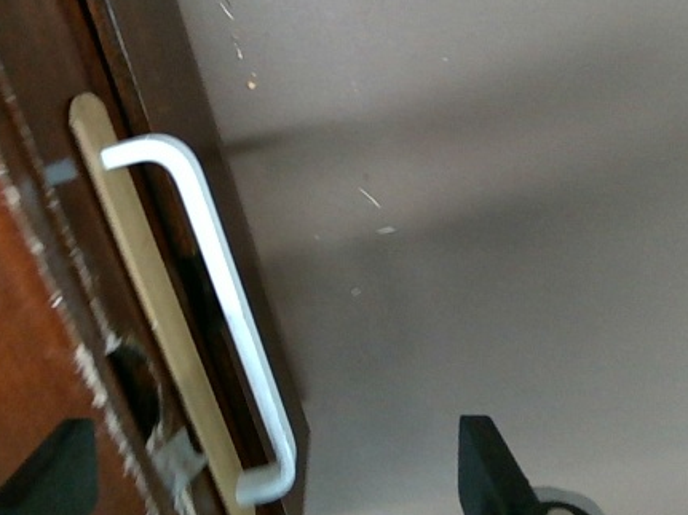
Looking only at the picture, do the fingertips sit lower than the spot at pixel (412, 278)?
yes
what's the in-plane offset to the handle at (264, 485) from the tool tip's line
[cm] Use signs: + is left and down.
(1.1, 6.4)
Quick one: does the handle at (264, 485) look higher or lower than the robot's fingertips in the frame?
lower
